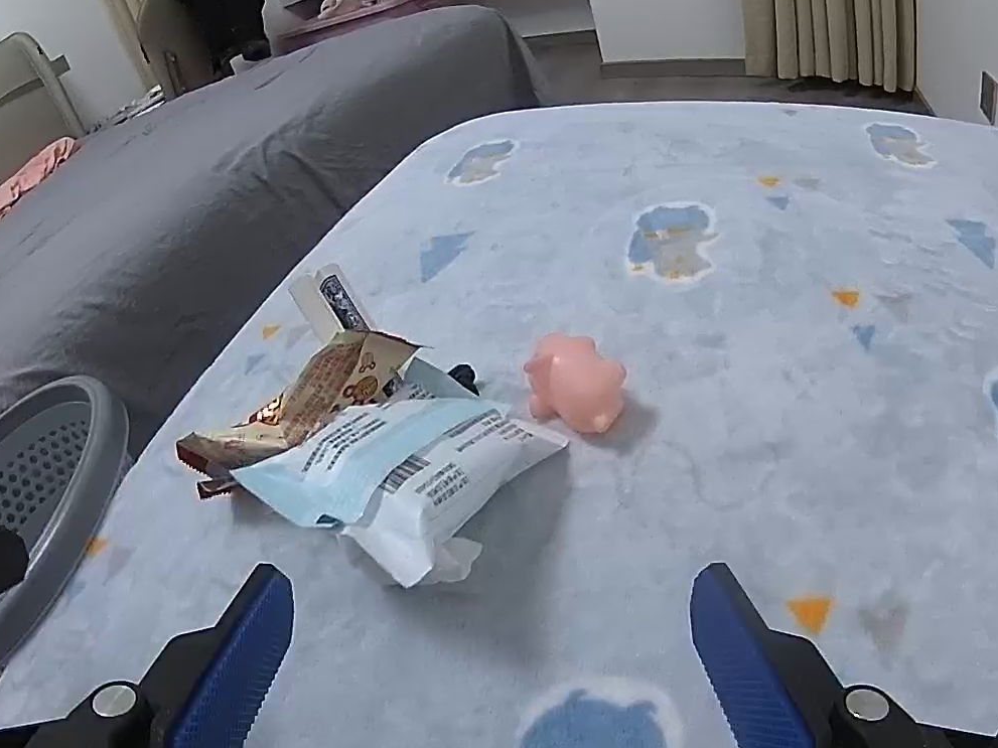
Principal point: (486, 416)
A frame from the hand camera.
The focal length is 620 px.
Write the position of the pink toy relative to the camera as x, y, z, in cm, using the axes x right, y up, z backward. 3.5, 1.5, -24.3
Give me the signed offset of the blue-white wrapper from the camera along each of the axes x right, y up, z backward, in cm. -2.7, -1.3, -19.4
